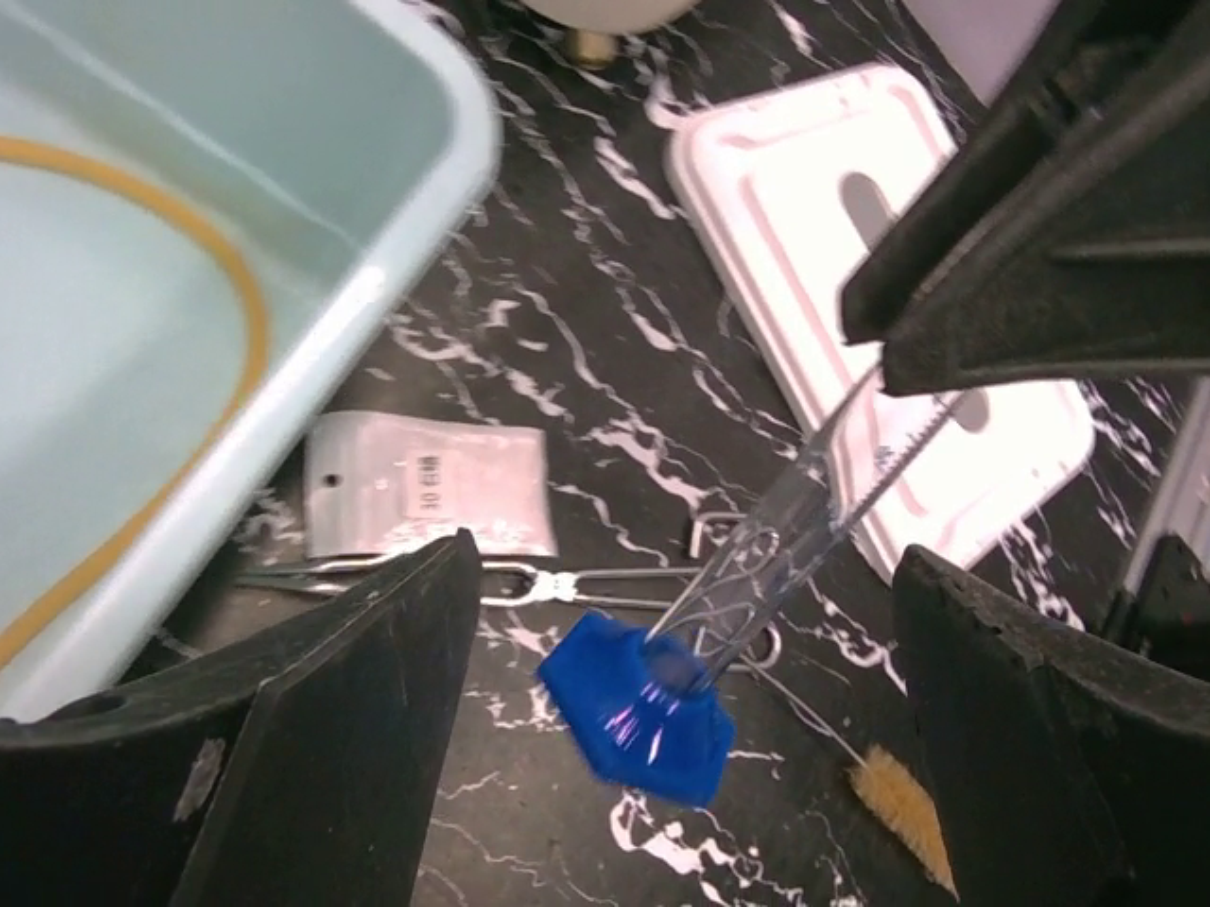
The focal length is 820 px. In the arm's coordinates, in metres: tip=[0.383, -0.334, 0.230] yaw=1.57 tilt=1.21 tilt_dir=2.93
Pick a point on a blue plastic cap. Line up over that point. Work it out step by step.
Blue plastic cap: at (655, 735)
Where the gripper would land: (426, 632)
Error right in the image: about 0.020 m
Error up in the image: about -0.033 m
Image right, in the arm's axes = (cos(yaw), sin(yaw)) = (cos(1.57), sin(1.57)) = (0.001, 1.000)
Image up, in the arm's axes = (-sin(yaw), cos(yaw)) = (-1.000, 0.001)
Move = error right * image right + error up * image up = 0.020 * (0.001, 1.000) + (-0.033) * (-1.000, 0.001) = (0.033, 0.020) m
Goal = tip + move = (0.383, -0.334) + (0.033, 0.020) = (0.416, -0.314) m
Length of the move = sqrt(0.033^2 + 0.020^2) = 0.039 m
Already lined up (within 0.02 m)? 0.039 >= 0.02, so no
